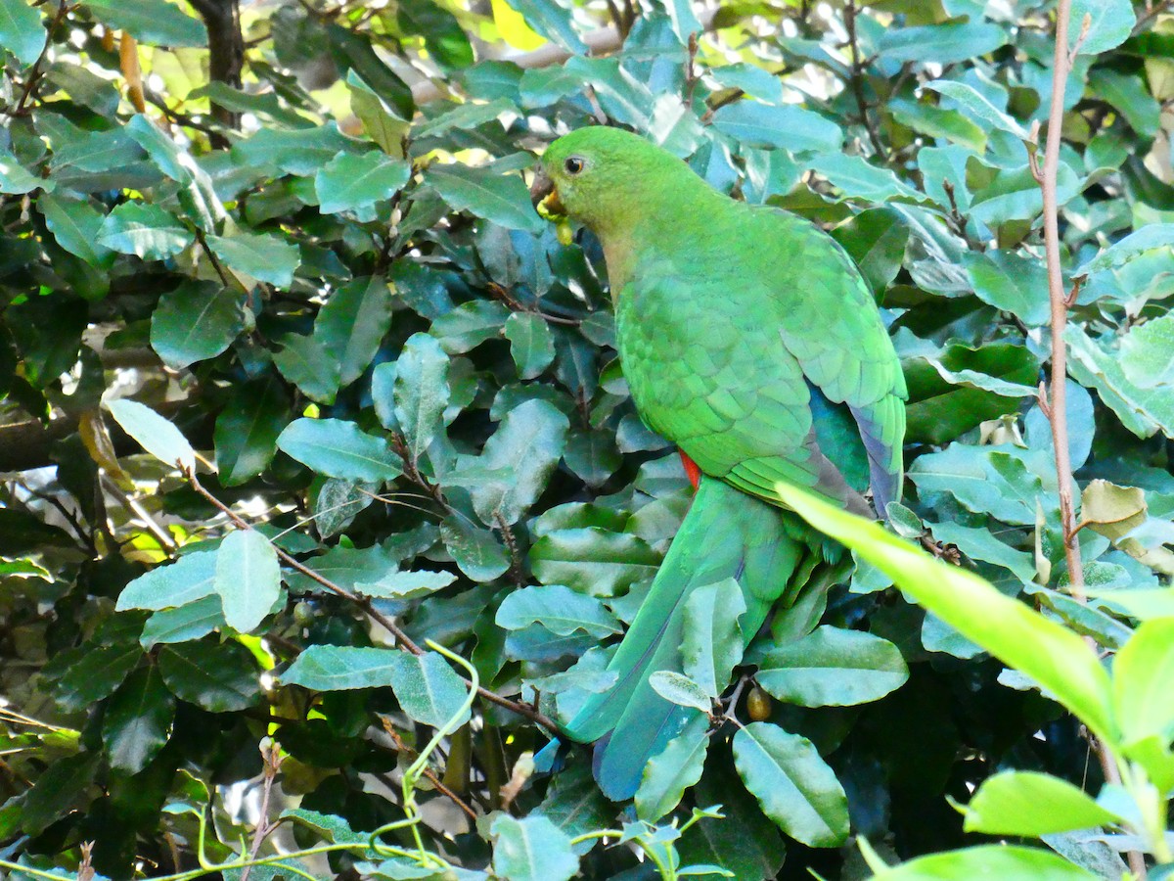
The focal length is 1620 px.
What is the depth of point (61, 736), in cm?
102.0
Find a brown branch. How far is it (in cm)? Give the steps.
Pixel: (371, 610)
Opposite edges: (188, 480), (558, 733)
Apparent span = sqrt((558 - 188)**2 + (733 - 480)**2) = 448 px
Physical span ~ 22.1 cm
Distance from the camera = focal length * physical span / apparent span = 1620 * 22.1 / 448 = 79.9 cm
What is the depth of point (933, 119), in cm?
113.3
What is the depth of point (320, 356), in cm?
96.7
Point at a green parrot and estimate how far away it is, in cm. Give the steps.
Pixel: (726, 403)
Opposite edges: (632, 793), (716, 192)
Apparent span = sqrt((716 - 632)**2 + (793 - 192)**2) = 607 px
Physical span ~ 34.9 cm
Distance from the camera = focal length * physical span / apparent span = 1620 * 34.9 / 607 = 93.1 cm
